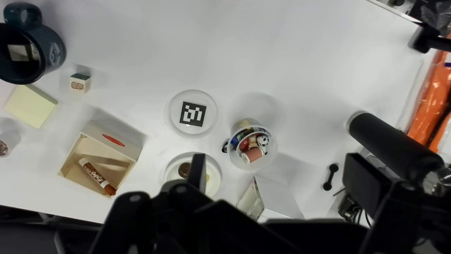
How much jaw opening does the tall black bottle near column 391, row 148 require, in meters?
Approximately 0.076 m.

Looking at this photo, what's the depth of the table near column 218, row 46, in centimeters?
Approximately 55.5 cm.

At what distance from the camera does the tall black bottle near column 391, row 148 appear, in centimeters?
Approximately 51.0 cm.

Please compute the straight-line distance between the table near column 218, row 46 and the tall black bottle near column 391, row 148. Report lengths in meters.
Approximately 0.407 m.

